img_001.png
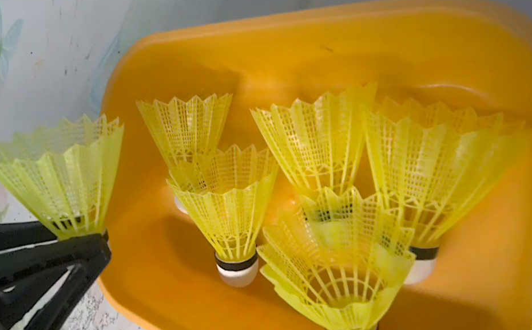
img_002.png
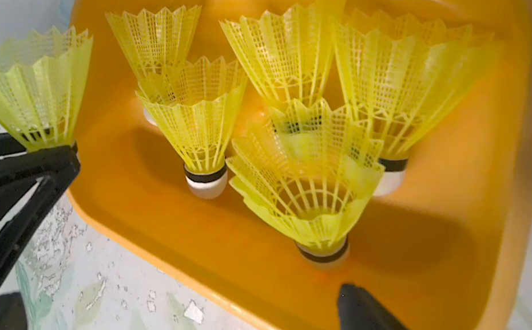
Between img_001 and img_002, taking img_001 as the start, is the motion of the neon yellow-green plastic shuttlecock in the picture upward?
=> yes
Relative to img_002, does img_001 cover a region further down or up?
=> up
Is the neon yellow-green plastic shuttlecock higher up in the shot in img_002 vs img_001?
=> yes
